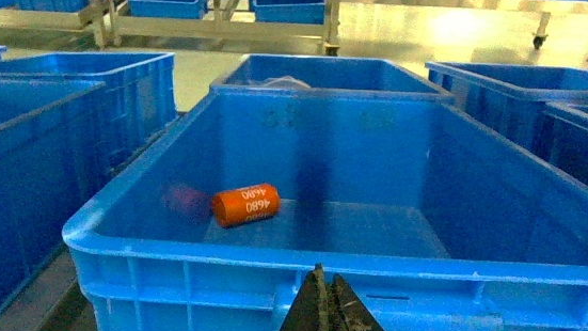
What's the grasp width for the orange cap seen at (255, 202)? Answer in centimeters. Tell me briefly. To grasp the orange cap seen at (255, 202), the gripper must open about 4.5 centimeters.
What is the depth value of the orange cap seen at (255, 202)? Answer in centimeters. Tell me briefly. The depth of the orange cap seen at (255, 202) is 55.7 centimeters.
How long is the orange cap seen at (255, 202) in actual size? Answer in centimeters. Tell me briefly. The span of the orange cap seen at (255, 202) along its longest direction is 8.7 centimeters.
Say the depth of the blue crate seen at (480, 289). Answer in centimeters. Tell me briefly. The depth of the blue crate seen at (480, 289) is 19.1 centimeters.
